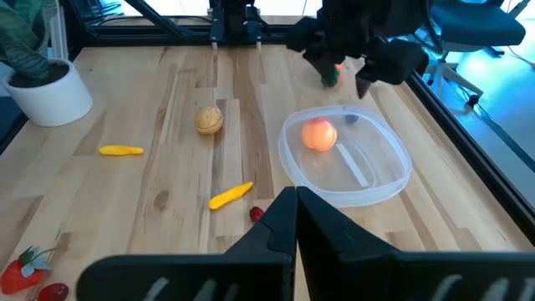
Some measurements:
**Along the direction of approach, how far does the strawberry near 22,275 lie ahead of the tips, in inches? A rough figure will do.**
5

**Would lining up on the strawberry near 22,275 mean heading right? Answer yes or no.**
no

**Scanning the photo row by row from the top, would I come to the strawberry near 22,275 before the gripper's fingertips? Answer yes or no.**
no

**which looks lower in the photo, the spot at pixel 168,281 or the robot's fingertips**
the spot at pixel 168,281

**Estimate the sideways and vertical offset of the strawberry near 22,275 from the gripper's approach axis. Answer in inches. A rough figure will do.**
10 to the left / 6 down

